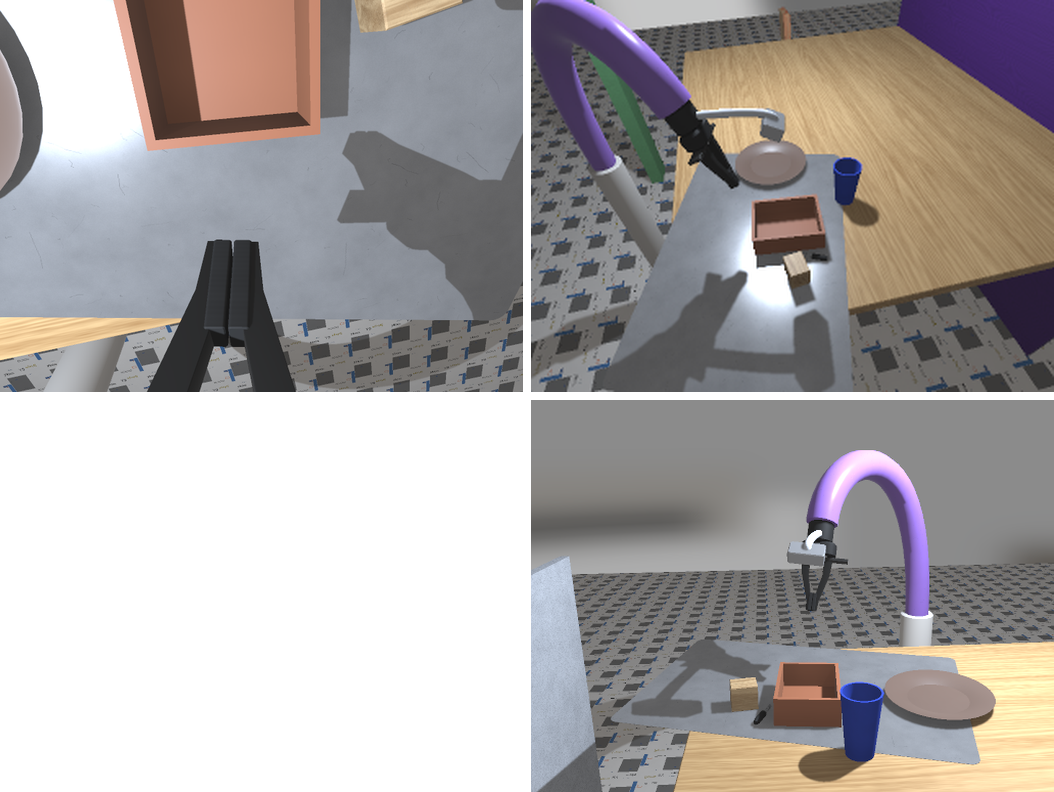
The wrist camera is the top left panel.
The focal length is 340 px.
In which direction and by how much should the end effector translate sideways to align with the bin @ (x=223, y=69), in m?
left 0.018 m
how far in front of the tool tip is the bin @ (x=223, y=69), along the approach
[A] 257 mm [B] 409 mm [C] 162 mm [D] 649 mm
[C] 162 mm
